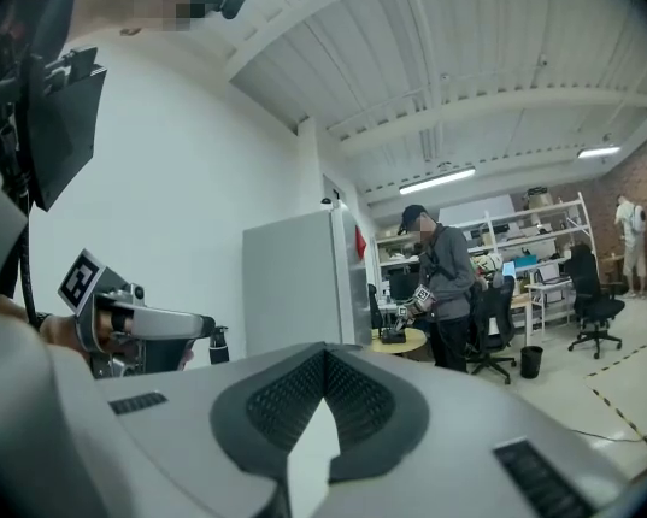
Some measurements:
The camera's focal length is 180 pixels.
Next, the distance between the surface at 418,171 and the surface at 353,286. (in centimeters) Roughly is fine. 319
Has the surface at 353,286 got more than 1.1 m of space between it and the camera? Nope
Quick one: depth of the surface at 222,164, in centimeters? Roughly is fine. 97
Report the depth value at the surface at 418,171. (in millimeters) 2891
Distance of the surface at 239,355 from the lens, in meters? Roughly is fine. 0.89
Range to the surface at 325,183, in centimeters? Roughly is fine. 161
